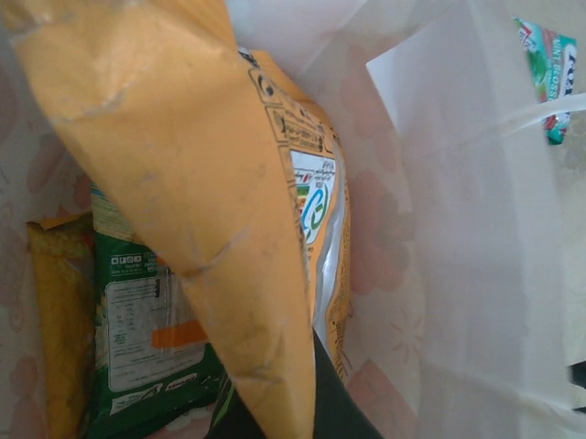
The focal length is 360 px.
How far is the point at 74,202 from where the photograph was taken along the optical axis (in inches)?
8.11

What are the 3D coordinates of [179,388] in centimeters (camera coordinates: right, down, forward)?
(-6.8, 10.6, 21.9)

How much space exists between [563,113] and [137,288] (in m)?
0.51

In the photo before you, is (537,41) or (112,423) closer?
(112,423)

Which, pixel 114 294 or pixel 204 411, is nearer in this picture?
pixel 114 294

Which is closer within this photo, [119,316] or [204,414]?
[119,316]

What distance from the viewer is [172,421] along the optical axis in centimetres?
23.4

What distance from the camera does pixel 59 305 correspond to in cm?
19.5

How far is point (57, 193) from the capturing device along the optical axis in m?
0.20

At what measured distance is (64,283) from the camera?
0.646 feet

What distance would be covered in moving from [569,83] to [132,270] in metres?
0.53

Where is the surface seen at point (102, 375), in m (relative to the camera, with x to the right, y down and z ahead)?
(-0.100, 0.084, 0.188)

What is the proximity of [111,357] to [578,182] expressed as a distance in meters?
0.56

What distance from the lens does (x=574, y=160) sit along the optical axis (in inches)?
18.25

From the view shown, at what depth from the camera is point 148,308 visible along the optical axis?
0.649 feet

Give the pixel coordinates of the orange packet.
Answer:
[192, 210]

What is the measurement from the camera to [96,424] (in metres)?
0.19

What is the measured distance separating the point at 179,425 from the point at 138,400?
0.166 feet
